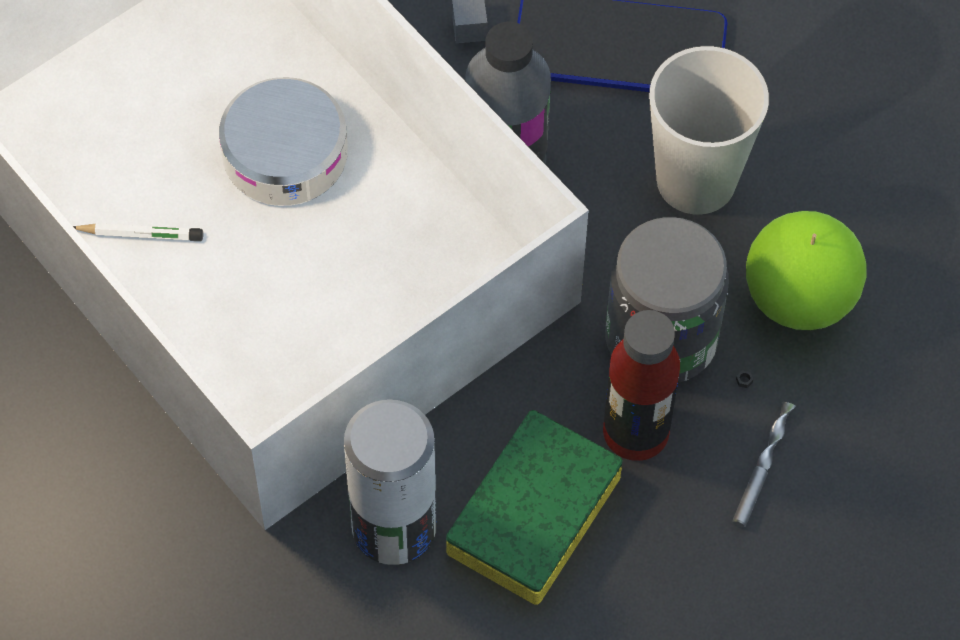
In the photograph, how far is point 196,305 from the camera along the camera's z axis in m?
1.722

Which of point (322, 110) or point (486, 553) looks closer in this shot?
point (486, 553)

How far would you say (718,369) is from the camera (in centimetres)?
170.5

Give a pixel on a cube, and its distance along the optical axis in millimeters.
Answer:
(469,20), 1806 millimeters

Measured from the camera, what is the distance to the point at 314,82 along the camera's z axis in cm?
180.4

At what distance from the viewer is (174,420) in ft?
5.514

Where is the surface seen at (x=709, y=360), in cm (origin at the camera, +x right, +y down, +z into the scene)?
(14.9, 2.6, 169.6)

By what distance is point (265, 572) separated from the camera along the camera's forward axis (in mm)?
1636

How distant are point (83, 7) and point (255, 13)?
0.121 m

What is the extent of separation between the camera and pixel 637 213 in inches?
69.29

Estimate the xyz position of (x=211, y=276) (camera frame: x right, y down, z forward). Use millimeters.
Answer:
(-177, -29, 1732)

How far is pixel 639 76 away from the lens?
5.911 ft

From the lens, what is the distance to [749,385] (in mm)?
1698

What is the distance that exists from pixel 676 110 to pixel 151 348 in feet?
1.279

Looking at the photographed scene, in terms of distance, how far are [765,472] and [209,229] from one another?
404 millimetres

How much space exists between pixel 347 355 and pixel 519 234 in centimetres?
14.0

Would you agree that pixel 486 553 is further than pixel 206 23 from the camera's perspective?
No
